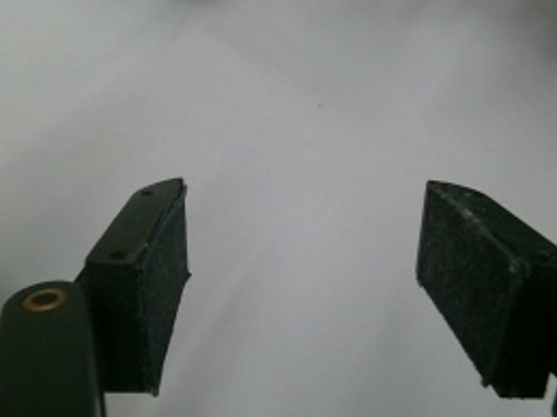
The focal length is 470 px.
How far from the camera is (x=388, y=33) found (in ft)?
0.833

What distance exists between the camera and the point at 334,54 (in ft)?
0.783

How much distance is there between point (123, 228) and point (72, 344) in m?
0.026

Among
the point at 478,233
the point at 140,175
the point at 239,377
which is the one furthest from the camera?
the point at 140,175

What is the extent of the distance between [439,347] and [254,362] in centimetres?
7.2

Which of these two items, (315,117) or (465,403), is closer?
(465,403)

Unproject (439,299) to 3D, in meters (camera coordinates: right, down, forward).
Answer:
(0.033, 0.019, 0.097)

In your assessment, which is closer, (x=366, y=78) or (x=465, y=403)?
(x=465, y=403)

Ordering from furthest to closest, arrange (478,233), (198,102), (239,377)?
(198,102) → (239,377) → (478,233)

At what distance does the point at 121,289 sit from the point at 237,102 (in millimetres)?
154

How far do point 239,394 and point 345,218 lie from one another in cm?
8.2

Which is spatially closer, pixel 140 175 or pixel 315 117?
pixel 140 175

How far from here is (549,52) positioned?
0.893 feet

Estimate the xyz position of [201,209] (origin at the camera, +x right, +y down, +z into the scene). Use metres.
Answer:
(-0.031, 0.000, 0.185)

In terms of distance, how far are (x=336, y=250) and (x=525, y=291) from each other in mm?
118

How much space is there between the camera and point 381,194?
0.206 m

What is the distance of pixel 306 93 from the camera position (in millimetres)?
223

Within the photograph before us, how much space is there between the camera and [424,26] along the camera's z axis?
0.859ft

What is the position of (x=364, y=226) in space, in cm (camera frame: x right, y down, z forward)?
(3.6, 0.8, 19.7)

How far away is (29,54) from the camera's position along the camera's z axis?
0.201 meters

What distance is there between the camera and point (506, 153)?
231 mm

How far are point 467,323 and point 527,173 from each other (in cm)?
17.0

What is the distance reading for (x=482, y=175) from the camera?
0.729 feet
